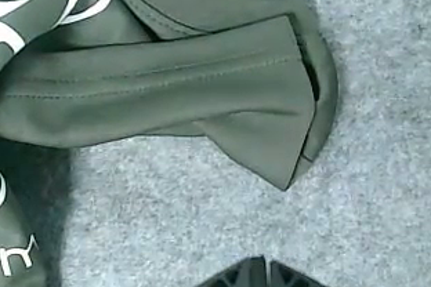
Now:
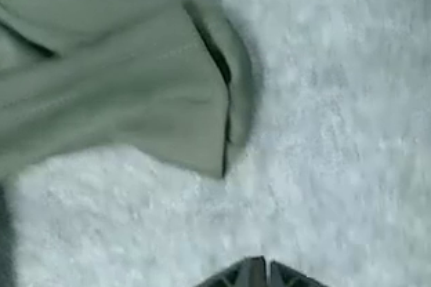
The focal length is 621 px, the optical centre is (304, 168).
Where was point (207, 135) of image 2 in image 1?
[285, 146]
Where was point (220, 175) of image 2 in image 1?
[285, 187]
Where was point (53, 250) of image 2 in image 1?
[108, 227]
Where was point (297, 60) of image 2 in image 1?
[378, 93]
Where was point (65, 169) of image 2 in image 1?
[135, 149]
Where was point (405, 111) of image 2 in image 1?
out of view
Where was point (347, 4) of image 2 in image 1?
out of view
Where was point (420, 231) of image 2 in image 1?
out of view
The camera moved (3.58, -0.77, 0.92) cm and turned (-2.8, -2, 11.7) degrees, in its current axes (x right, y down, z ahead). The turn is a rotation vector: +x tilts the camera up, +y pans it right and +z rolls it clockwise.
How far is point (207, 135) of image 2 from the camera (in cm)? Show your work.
Same point in image 1: (285, 146)
Lens distortion: small
Without the rotation = (285, 146) rotated by (2.8, 2, -11.7) degrees = (299, 118)
Disparity in x = 299 − 207 = 92 px
Pixels from centre = 299 − 304 = -5 px
Depth = (focal length × move right − pixels from centre × move ahead) ÷ disparity = (621 × 3.58 − (-5) × 0.92) ÷ 92 = (2223.18 − (-4.6)) ÷ 92 = 2227.78 ÷ 92 = 24.2 cm
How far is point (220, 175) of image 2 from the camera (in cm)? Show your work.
Same point in image 1: (285, 187)
Lens distortion: small
Without the rotation = (285, 187) rotated by (2.8, 2, -11.7) degrees = (308, 158)
Disparity in x = 308 − 220 = 88 px
Pixels from centre = 308 − 304 = 4 px
Depth = (focal length × move right − pixels from centre × move ahead) ÷ disparity = (621 × 3.58 − 4 × 0.92) ÷ 88 = (2223.18 − 3.68) ÷ 88 = 2219.5 ÷ 88 = 25.2 cm
